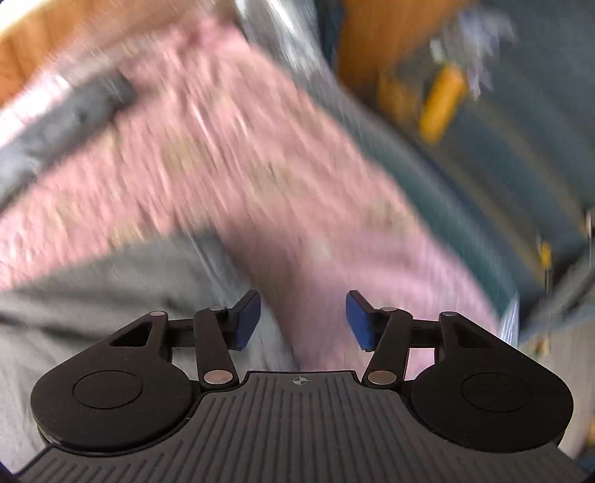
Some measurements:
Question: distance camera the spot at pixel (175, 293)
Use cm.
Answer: 20.0 cm.

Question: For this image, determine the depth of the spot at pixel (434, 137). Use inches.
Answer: 39.9 in.

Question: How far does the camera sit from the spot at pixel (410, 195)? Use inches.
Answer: 12.4 in.

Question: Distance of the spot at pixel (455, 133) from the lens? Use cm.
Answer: 98.5 cm.

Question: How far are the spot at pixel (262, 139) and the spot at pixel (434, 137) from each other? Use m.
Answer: 0.961 m.

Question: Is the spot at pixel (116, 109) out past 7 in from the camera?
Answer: Yes.

